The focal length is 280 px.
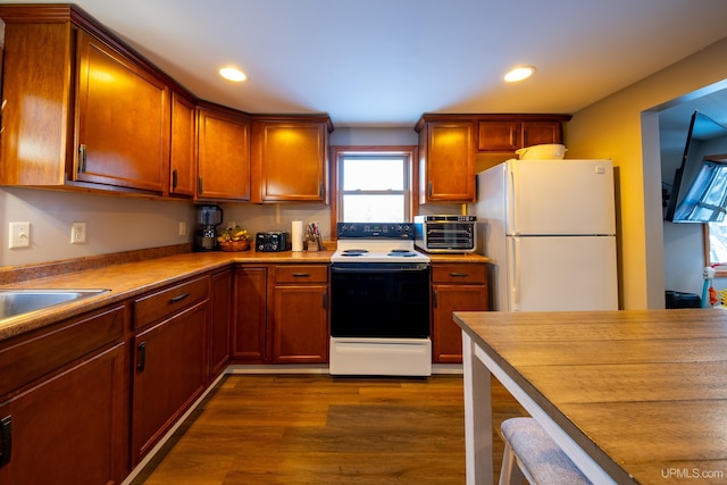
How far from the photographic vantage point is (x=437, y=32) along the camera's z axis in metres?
1.46

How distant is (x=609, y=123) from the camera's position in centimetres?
214

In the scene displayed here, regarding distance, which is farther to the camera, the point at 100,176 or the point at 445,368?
the point at 445,368

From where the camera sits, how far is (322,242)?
274 cm

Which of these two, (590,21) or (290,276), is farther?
(290,276)

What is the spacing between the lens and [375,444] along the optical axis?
148 cm

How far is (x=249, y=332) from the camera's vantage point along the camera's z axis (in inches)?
83.5

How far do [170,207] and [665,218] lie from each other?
14.7 feet

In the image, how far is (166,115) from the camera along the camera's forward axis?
1.86m

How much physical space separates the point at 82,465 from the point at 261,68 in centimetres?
208

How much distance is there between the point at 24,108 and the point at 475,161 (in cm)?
289

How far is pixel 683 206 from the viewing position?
256 cm

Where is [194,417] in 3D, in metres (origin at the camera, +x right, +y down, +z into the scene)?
(-1.01, 1.04, 1.67)

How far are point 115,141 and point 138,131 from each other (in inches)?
7.2

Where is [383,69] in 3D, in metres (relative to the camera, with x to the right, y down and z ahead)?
(0.13, -1.11, 1.80)

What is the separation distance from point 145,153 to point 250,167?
2.79 ft

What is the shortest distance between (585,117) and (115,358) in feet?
11.3

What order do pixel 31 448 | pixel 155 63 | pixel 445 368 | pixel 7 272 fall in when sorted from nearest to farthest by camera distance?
1. pixel 31 448
2. pixel 7 272
3. pixel 155 63
4. pixel 445 368

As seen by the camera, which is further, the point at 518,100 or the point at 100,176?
the point at 518,100

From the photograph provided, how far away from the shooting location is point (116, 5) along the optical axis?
1.28m

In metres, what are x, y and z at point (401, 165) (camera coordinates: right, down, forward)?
(0.39, -0.80, 2.89)

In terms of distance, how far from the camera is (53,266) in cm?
142

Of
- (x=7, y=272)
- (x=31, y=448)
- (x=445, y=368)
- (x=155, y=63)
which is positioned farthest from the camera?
(x=445, y=368)
